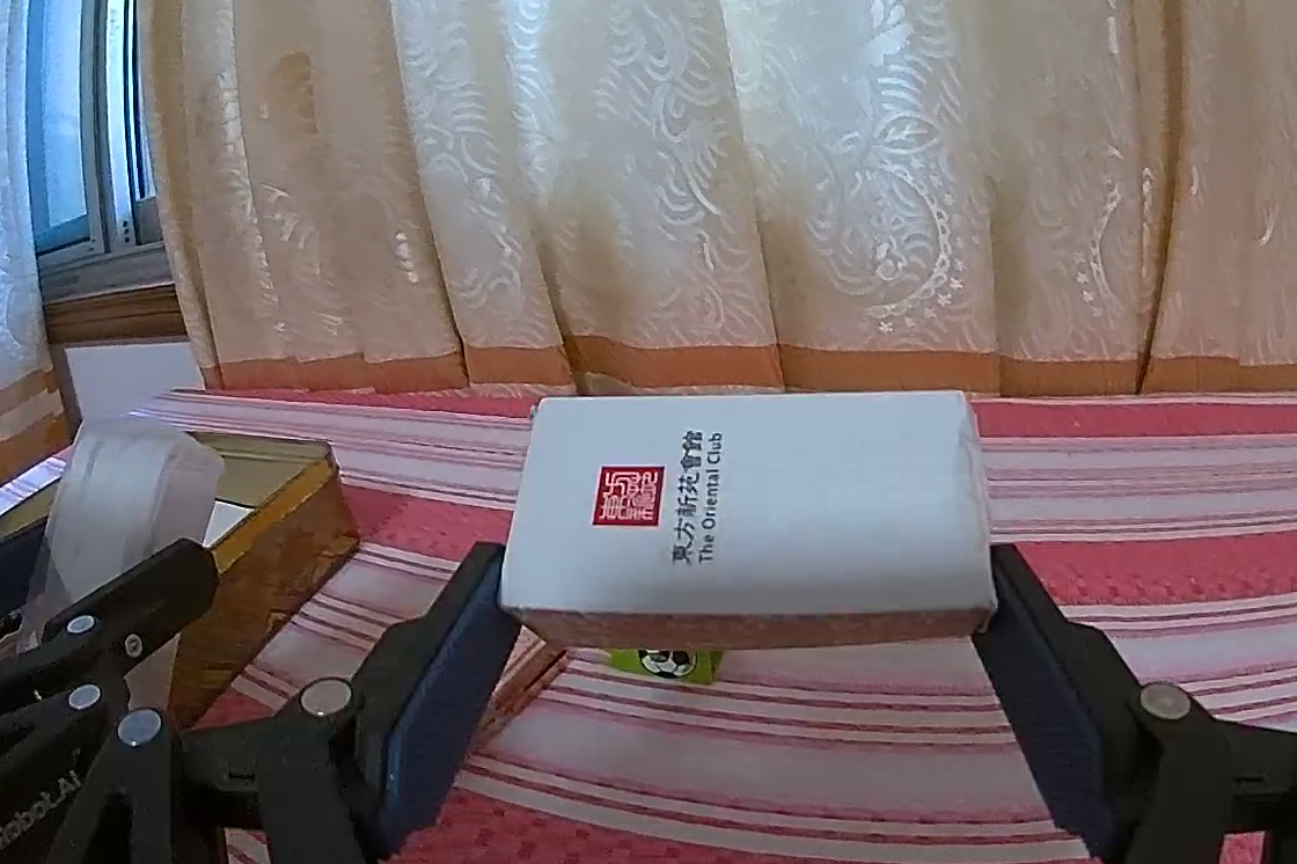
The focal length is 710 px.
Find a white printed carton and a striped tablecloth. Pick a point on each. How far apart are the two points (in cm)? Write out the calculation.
White printed carton: pixel (752, 511), depth: about 10.8 cm
Striped tablecloth: pixel (1255, 609), depth: about 23.1 cm
Offset in the image plane: about 23.1 cm
Depth offset = 23.1 - 10.8 = 12.3 cm
Distance = sqrt(offset in the image plane^2 + depth offset^2) = sqrt(23.1^2 + 12.3^2) = 26.2 cm
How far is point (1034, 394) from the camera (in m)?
0.477
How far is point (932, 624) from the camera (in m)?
0.099
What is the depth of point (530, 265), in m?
0.491
